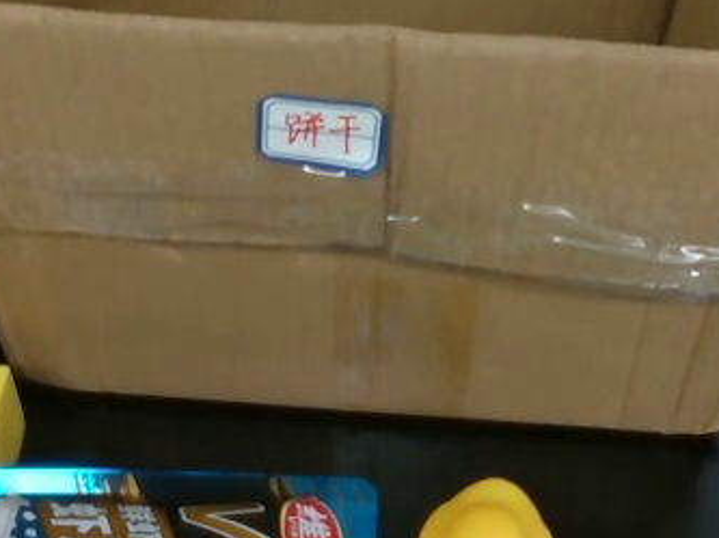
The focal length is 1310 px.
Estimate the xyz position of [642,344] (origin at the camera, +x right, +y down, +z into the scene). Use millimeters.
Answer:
(100, 27, 462)

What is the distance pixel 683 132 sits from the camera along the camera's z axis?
0.381 meters

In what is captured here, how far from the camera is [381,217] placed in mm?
418

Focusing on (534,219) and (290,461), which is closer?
(534,219)

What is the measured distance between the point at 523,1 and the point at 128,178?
24.2cm

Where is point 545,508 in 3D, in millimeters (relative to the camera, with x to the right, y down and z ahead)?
(69, 89, 484)

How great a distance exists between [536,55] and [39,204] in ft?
0.559

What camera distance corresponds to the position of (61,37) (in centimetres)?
37.8

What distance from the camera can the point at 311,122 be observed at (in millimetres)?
390

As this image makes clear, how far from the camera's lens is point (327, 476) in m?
0.487

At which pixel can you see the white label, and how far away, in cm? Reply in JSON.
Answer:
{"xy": [320, 135], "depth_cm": 39.3}

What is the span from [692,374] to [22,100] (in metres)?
0.251

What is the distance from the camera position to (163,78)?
384mm

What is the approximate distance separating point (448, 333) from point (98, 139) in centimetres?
14.3

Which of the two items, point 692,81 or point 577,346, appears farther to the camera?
point 577,346

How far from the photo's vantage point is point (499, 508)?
439 millimetres

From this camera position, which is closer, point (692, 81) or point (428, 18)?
point (692, 81)

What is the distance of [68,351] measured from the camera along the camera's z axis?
49.5 centimetres
